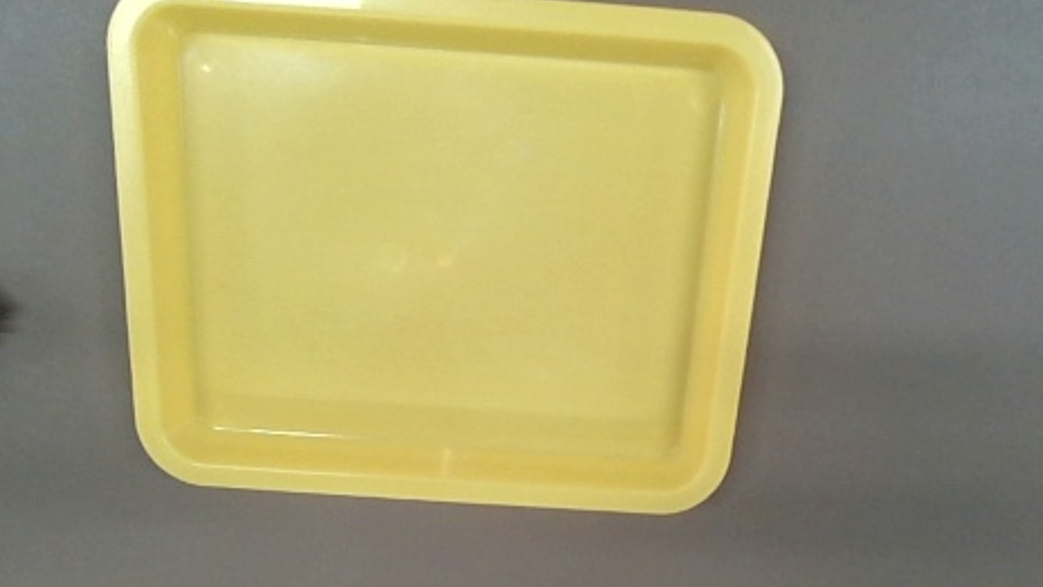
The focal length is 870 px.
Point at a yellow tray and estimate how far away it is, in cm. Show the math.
Location: (441, 241)
Edge pixels: (120, 224), (759, 269)
Apparent span = sqrt((759 - 120)^2 + (269 - 224)^2) = 641 px
Physical span ≈ 33.5 cm
Distance = focal length * physical span / apparent span = 870 * 33.5 / 641 = 45.5 cm
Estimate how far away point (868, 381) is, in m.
0.50
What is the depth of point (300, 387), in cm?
50.4
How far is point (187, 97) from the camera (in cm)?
45.5
